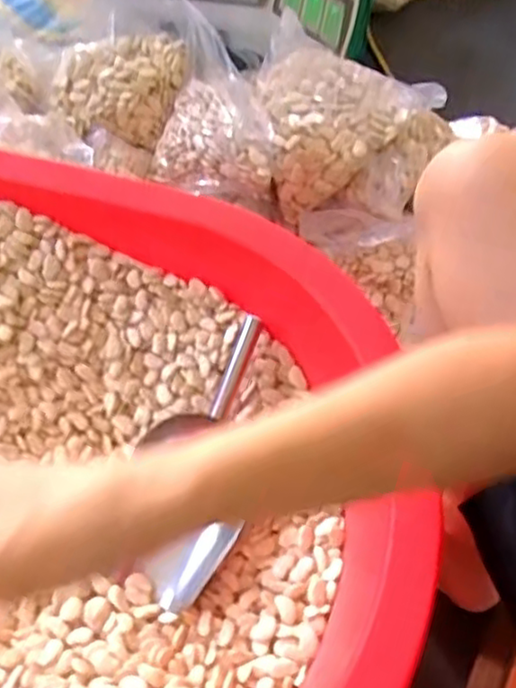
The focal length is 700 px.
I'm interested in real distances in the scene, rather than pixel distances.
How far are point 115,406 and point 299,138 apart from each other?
1.081 feet

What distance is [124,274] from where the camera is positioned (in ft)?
2.300

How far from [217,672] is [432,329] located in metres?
0.324

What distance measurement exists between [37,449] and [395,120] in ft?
1.621

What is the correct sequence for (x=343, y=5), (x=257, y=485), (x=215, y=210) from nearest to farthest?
(x=257, y=485) → (x=215, y=210) → (x=343, y=5)

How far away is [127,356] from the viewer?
68.2cm

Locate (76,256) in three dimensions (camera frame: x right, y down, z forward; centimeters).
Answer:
(-18.0, -8.7, 69.6)

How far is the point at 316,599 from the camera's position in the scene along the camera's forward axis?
0.583 m

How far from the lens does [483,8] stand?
1.139 meters

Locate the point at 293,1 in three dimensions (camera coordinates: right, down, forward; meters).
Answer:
(0.047, -0.450, 0.906)

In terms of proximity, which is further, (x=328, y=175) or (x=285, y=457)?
(x=328, y=175)

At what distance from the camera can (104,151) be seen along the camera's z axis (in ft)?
2.640

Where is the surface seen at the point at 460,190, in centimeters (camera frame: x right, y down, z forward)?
(13.1, -10.0, 44.8)

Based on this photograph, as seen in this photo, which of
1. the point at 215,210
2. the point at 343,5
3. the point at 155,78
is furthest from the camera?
the point at 343,5

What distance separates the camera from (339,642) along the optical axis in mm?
561

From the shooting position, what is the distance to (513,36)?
112.9 cm

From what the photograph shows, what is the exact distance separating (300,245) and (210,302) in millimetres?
118

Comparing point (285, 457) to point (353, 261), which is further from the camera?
point (353, 261)

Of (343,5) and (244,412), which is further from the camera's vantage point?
(343,5)

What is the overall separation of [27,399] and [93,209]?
0.192 meters

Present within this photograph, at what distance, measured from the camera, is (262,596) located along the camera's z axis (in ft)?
1.963

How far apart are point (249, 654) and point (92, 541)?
381mm

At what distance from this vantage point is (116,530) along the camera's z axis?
250mm
